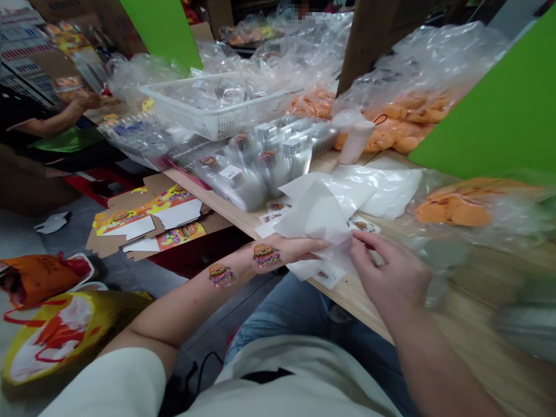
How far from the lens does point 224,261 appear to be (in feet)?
0.76

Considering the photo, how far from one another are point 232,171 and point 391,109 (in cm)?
56.2

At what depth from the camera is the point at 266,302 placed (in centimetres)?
48.2

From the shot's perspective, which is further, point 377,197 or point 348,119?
point 348,119

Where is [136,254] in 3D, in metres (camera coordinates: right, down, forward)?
(-0.462, 0.198, 0.536)

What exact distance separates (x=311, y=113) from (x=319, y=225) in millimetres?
733

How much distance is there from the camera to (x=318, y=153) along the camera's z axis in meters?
0.63

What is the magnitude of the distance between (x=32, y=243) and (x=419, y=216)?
2504mm

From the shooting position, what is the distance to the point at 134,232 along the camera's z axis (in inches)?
21.86

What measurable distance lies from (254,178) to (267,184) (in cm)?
6.3

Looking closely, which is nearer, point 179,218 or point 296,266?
point 296,266

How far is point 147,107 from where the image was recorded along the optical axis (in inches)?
35.93

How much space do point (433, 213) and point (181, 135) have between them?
77.4 cm

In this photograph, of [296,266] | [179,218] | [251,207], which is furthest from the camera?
[179,218]

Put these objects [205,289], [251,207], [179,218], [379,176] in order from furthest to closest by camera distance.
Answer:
1. [179,218]
2. [379,176]
3. [251,207]
4. [205,289]

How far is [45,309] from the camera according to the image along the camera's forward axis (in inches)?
27.06

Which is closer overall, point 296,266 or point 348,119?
point 296,266

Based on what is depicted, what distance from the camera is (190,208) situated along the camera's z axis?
0.71 metres

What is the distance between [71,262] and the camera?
1.01 meters

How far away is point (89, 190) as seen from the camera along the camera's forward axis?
1.21m

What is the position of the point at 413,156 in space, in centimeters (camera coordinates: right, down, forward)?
(41.0, -21.3, 62.4)

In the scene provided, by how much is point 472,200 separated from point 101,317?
4.146 feet

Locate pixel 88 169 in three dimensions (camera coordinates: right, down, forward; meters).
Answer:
(-1.320, -0.358, 1.091)
